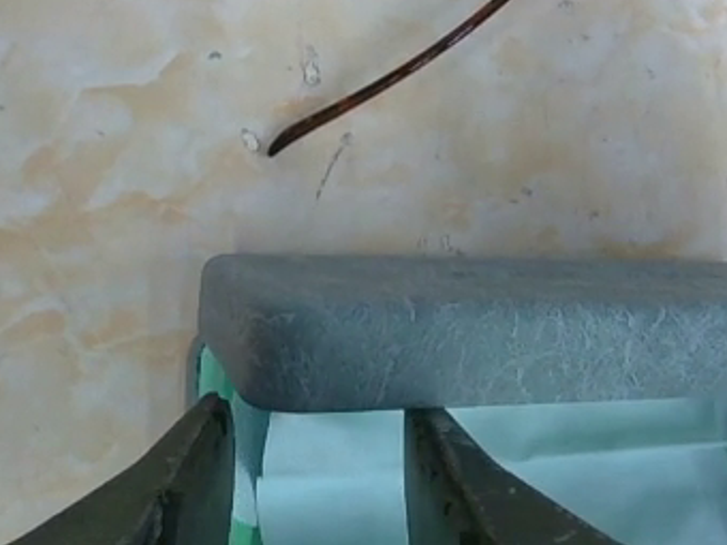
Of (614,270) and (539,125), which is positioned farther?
(539,125)

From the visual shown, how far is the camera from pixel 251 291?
0.133 metres

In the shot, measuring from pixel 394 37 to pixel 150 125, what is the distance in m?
0.069

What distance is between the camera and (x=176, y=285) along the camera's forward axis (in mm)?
202

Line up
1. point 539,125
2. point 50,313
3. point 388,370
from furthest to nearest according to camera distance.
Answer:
point 539,125
point 50,313
point 388,370

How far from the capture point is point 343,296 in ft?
0.436

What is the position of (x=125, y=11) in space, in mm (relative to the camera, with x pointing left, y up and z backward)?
(58, 63, -203)

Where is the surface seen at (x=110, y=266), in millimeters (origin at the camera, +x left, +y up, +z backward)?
(61, 1, -197)

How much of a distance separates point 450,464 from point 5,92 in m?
0.143

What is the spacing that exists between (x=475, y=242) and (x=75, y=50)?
0.113 metres

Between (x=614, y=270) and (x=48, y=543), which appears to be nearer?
(x=48, y=543)

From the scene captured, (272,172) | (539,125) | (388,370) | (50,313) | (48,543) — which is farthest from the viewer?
(539,125)

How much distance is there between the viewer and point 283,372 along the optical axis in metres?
0.125

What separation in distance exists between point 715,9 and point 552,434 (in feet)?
0.461

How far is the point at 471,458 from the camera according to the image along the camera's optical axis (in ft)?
0.368

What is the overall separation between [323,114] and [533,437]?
9.8 cm

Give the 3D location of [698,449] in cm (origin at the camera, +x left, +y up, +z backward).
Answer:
(-9.3, -4.9, -23.4)

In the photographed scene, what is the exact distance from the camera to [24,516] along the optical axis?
187 mm

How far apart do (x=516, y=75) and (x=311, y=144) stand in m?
0.063

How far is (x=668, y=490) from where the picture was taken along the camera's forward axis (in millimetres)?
230

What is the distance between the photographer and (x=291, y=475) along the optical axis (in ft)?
0.656

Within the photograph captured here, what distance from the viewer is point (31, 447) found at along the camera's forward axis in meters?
0.188

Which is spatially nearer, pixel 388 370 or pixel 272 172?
pixel 388 370
